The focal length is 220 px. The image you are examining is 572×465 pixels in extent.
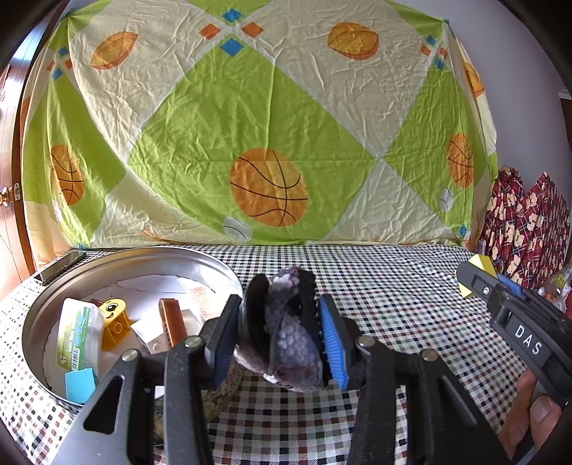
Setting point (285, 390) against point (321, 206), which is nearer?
point (285, 390)

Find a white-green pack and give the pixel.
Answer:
[77,336]

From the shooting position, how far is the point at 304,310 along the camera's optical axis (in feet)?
0.354

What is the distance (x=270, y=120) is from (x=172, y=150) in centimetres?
19.8

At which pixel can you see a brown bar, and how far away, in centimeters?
(173, 322), 16.6 centimeters

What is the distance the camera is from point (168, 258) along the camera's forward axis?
0.972 ft

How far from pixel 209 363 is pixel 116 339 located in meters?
0.204

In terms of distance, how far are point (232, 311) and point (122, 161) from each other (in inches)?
18.53

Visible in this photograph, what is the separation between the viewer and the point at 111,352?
0.543 feet

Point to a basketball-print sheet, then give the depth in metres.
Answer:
(268, 143), 0.385 metres

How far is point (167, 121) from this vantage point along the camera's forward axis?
0.341 metres

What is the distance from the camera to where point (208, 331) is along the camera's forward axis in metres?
0.085

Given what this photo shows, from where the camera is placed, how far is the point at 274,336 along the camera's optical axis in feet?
0.325

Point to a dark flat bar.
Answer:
(61, 267)

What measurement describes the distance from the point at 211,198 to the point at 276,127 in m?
0.189

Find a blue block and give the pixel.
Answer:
(80, 386)

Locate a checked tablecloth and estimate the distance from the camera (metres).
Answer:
[393, 286], 0.337 metres

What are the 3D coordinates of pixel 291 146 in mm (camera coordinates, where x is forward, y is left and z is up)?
(393, -23, 191)

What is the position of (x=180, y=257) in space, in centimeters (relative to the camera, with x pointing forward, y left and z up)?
(29.5, 14.5, -1.9)

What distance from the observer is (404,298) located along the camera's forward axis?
297mm

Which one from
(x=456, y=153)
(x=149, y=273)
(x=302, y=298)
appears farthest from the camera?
(x=456, y=153)

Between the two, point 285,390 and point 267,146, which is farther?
point 267,146

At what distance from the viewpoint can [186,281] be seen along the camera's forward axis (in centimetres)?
30.3
